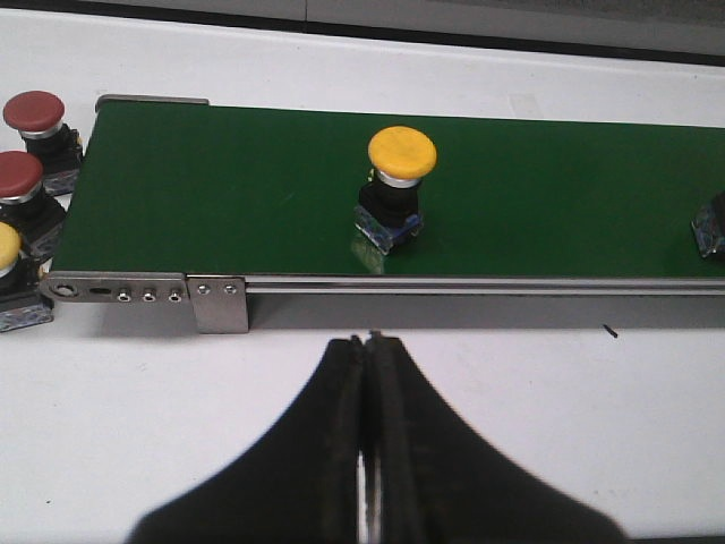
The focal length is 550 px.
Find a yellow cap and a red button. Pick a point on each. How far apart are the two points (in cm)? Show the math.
Yellow cap: pixel (401, 152), depth ≈ 30.8 cm
Red button: pixel (34, 110), depth ≈ 38.2 cm
Difference across the image ≈ 24.9 cm
Depth difference = 38.2 - 30.8 = 7.4 cm
Total distance = sqrt(difference across the image^2 + depth difference^2) = sqrt(24.9^2 + 7.4^2) = 26.0 cm
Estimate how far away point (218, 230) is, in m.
0.35
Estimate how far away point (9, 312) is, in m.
0.35
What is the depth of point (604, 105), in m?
0.58
